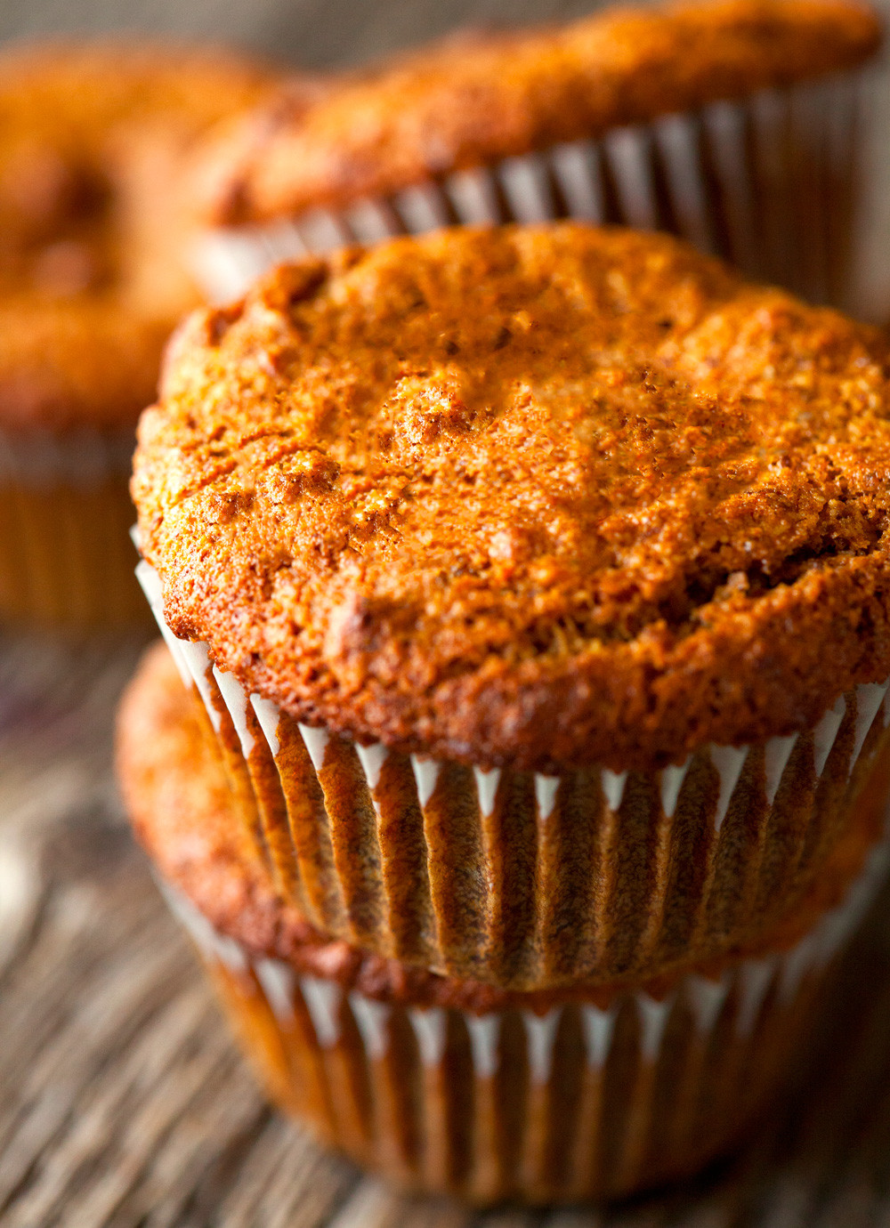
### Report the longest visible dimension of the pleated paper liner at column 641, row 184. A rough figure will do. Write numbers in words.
Seven centimetres.

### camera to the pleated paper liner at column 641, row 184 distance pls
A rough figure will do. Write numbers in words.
Twenty centimetres.

